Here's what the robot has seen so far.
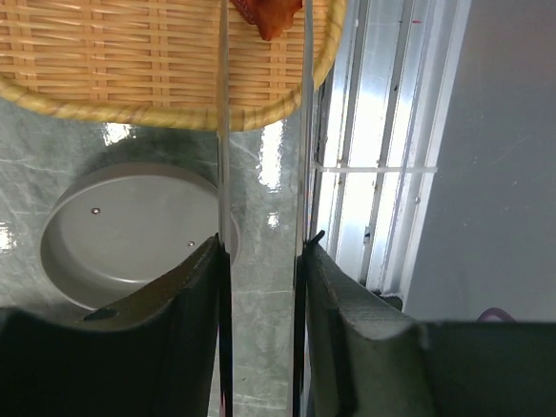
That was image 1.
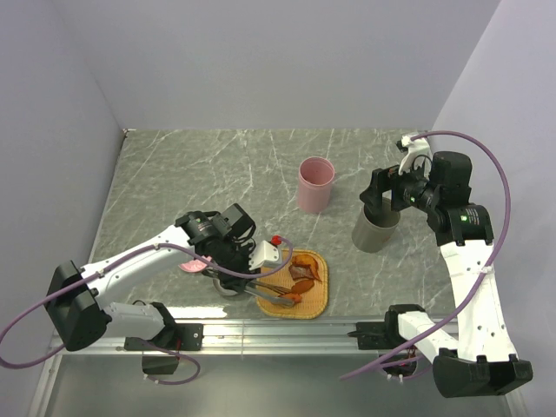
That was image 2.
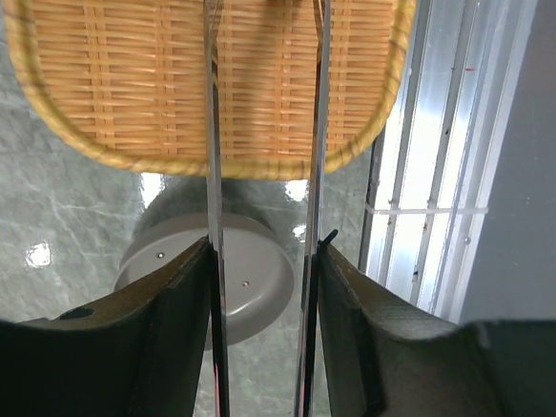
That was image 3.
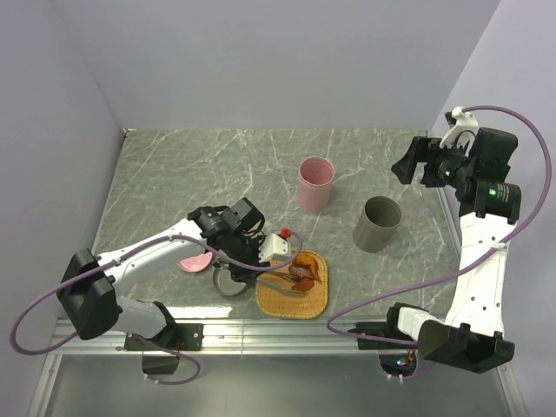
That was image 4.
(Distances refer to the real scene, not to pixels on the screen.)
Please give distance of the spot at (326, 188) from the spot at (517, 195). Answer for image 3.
14.7 cm
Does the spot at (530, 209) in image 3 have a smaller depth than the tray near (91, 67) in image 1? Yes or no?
no
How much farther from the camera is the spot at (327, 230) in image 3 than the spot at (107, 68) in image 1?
7.0 cm
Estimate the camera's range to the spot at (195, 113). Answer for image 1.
20.4 cm
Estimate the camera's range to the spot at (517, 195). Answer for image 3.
27.2 cm
